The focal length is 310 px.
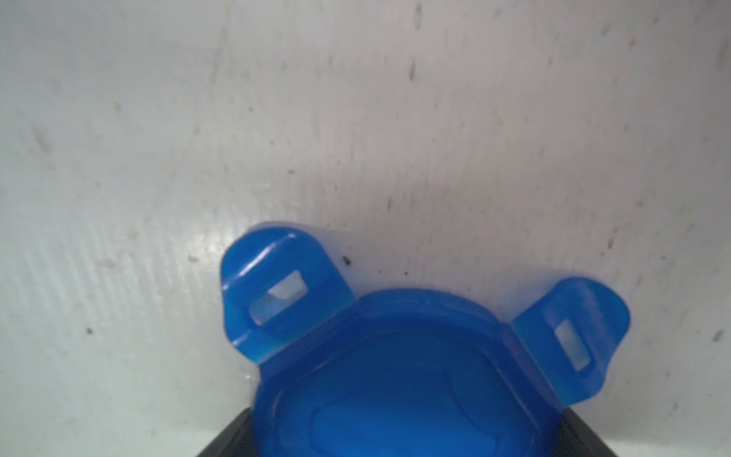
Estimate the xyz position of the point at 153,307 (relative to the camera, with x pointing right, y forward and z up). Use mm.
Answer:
(-54, 84, -20)

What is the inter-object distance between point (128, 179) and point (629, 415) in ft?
0.471

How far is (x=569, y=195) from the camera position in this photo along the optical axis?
6.5 cm

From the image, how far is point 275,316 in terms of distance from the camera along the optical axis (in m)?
0.076

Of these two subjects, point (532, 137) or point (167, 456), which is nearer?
point (532, 137)

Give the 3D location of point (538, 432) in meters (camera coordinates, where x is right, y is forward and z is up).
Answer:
(0.046, 0.076, -0.051)

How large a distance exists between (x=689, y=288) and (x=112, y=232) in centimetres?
13.9

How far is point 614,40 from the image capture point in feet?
0.184

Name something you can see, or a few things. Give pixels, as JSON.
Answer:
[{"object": "loose blue four-tab lid", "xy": [403, 389]}]

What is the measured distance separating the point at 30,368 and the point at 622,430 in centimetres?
17.4

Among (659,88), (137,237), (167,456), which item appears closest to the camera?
(659,88)

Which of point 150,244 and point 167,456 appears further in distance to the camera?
point 167,456

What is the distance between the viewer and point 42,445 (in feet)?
0.344

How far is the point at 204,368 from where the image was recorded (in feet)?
0.293

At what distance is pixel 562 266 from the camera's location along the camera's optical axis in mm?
70

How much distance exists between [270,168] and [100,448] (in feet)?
0.353

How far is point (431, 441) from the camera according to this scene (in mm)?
75

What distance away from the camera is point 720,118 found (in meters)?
0.058
